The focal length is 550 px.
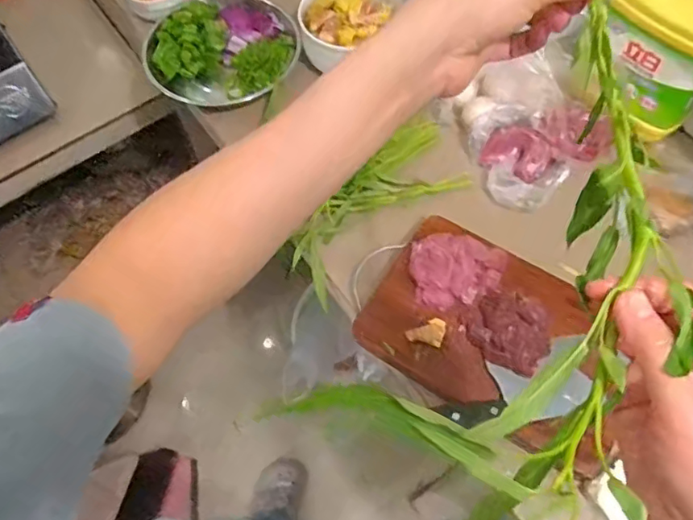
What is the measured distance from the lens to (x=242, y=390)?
4.684 ft

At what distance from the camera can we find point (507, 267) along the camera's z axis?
597 millimetres

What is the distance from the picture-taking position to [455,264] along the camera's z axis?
1.969ft

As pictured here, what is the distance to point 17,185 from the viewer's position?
0.975m

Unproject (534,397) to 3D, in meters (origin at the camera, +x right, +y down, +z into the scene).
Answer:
(0.087, 0.064, 0.258)

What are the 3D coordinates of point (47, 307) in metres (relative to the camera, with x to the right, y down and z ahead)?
(-0.153, 0.024, 0.278)

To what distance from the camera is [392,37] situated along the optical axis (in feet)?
0.929

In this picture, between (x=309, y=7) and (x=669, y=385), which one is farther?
(x=309, y=7)

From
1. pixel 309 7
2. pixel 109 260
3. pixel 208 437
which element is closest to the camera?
pixel 109 260

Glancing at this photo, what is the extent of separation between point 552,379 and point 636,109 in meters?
0.556

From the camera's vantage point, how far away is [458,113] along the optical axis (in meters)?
0.735

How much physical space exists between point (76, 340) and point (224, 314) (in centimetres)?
116.4

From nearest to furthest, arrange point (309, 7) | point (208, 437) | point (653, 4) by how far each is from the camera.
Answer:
1. point (653, 4)
2. point (309, 7)
3. point (208, 437)

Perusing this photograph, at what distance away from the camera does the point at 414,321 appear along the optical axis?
0.593 metres

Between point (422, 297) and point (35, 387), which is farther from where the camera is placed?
point (422, 297)

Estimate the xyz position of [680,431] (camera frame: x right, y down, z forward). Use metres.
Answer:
(0.141, 0.072, 0.237)

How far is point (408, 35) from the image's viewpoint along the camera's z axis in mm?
281

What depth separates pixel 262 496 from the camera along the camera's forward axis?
1.241 metres

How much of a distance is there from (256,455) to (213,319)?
375mm

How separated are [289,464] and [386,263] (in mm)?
806

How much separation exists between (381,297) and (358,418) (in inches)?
33.57

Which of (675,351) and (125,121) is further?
(125,121)

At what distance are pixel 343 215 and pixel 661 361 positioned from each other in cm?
46.7
